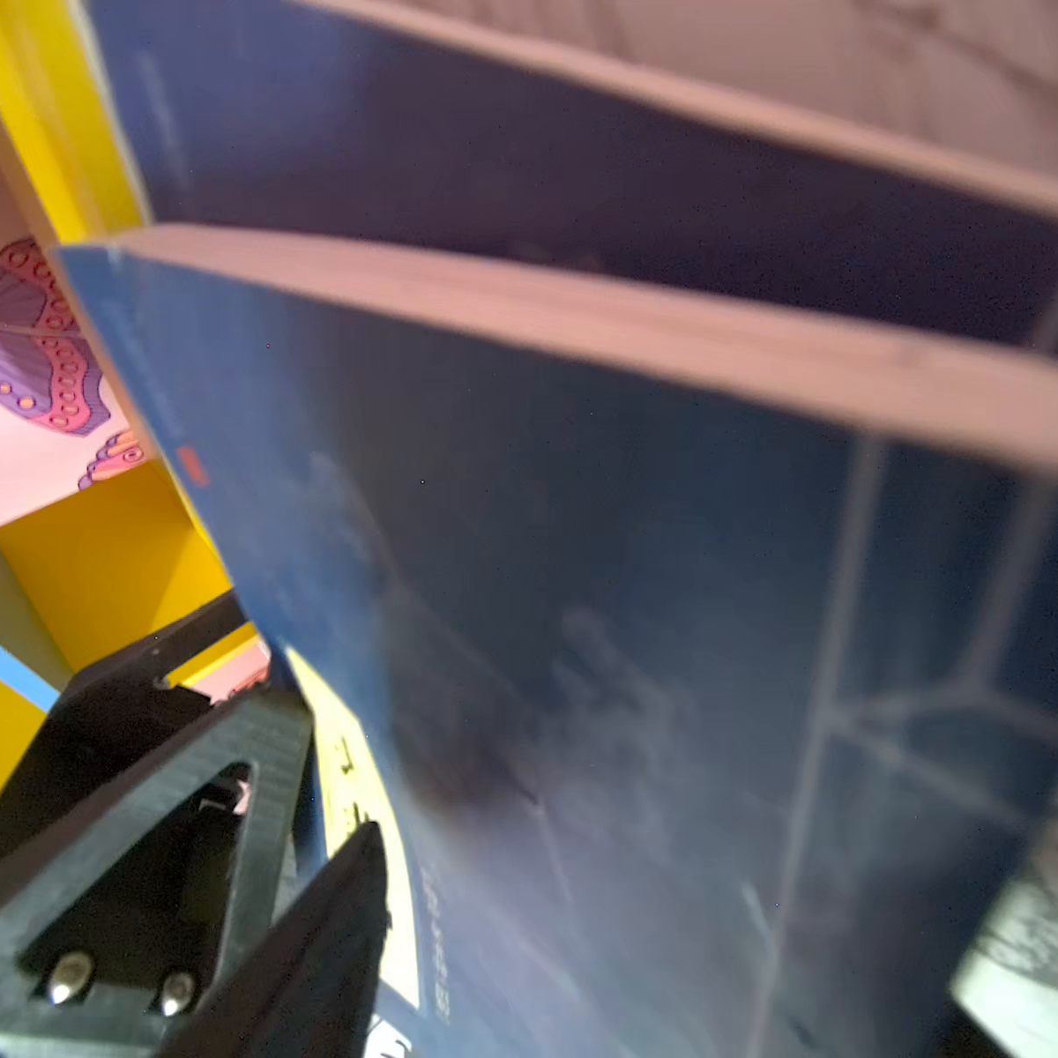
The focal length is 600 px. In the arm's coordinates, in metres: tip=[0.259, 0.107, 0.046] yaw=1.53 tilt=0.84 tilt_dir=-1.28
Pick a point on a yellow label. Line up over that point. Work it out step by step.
Yellow label: at (353, 791)
Where the gripper would land: (695, 718)
Gap right in the picture: about -0.051 m
Gap up in the picture: about -0.031 m
Picture right, in the arm's axes = (cos(yaw), sin(yaw)) = (cos(1.53), sin(1.53)) = (0.041, 0.999)
Picture up, in the arm's axes = (-sin(yaw), cos(yaw)) = (-0.999, 0.041)
Move = gap right * picture right + gap up * picture up = -0.051 * (0.041, 0.999) + (-0.031) * (-0.999, 0.041) = (0.029, -0.052) m
Target = tip + move = (0.259, 0.107) + (0.029, -0.052) = (0.288, 0.055) m
Length of the move = sqrt(0.029^2 + (-0.052)^2) = 0.060 m
Lined up before the move (within 0.02 m)? 0.060 >= 0.02, so no
